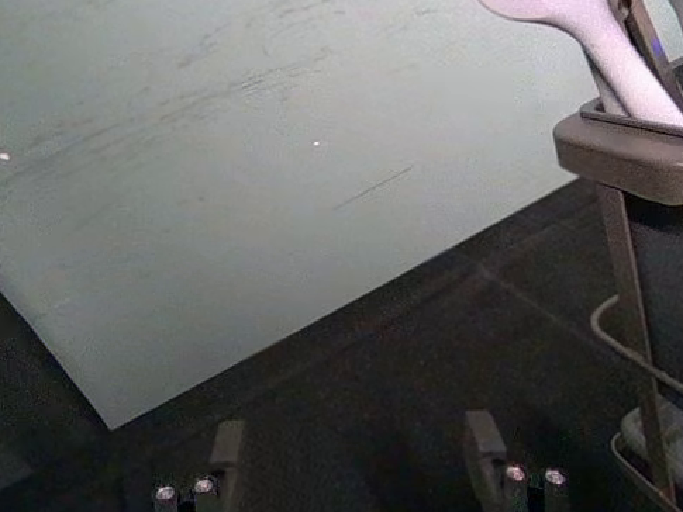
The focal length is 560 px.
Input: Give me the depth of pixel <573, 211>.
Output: Close to 429 mm.
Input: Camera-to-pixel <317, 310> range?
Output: Its depth is about 772 mm.
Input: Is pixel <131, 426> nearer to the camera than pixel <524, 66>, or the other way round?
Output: pixel <131, 426>
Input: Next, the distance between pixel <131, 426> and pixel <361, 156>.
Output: Close to 436 mm.
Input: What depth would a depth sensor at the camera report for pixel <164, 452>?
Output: I'd estimate 373 mm.
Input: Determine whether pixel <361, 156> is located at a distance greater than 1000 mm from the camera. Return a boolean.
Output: false
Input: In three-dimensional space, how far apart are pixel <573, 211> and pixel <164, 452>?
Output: Estimated: 344 mm.
